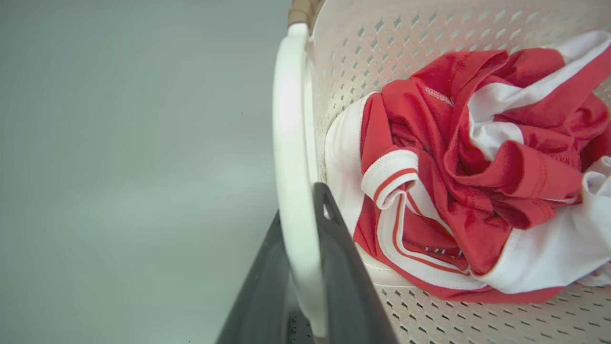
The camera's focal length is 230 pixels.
Give me the depth of the spot at (167,287). (Unit: cm) Roughly is fine. 35 cm
Give me the depth of the spot at (210,136). (Unit: cm) Roughly is fine. 36 cm
Give me the depth of the spot at (253,37). (Unit: cm) Roughly is fine. 35 cm
Give me the depth of the spot at (241,103). (Unit: cm) Roughly is fine. 36 cm
Give me the depth of the spot at (52,34). (Unit: cm) Roughly is fine. 33 cm
Give me the depth of the spot at (258,119). (Unit: cm) Roughly is fine. 36 cm
Need depth of the spot at (399,131) from the camera. (Unit: cm) Roughly is fine. 20 cm
